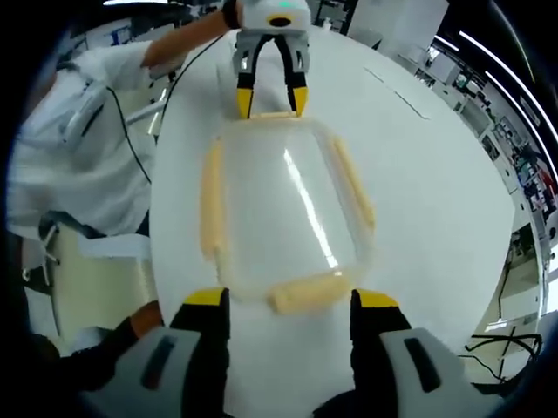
pixel (420, 294) camera depth	14.7 centimetres.
depth reading for pixel (360, 146)	22.7 centimetres.
farther one between pixel (160, 273) and pixel (393, 137)	Pixel (393, 137).
distance from camera to pixel (336, 198)	18.3 centimetres.
pixel (357, 268) distance from lens	15.4 centimetres.
pixel (261, 211) distance from lens	16.6 centimetres.
